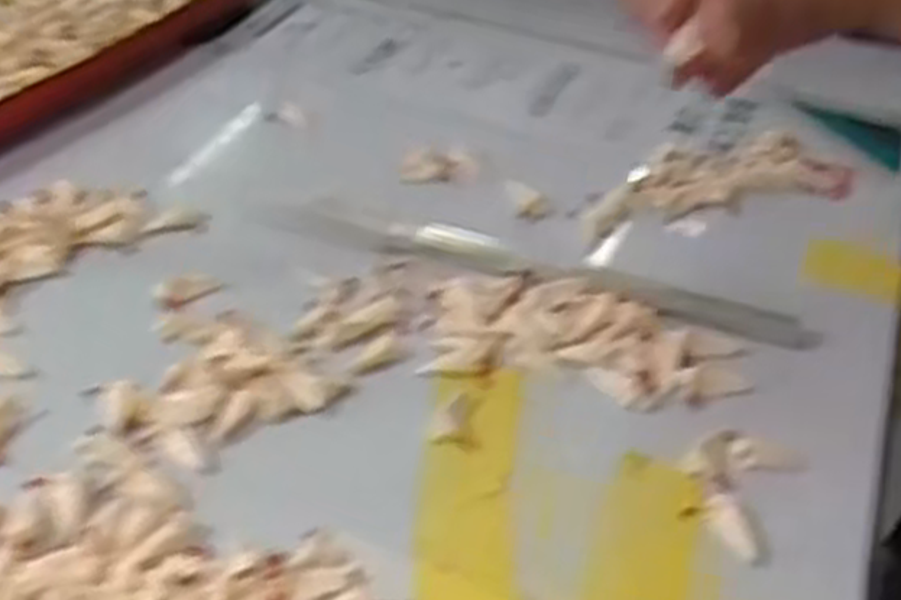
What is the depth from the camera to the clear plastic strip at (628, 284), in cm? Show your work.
Edges: (271, 206), (818, 337)
Actual span across the view: about 14.7 cm
Apparent span = sqrt((818 - 271)^2 + (337 - 206)^2) = 562 px
Focal length: about 1150 px
Distance from the camera = focal length * actual span / apparent span = 1150 * 14.7 / 562 = 30.1 cm
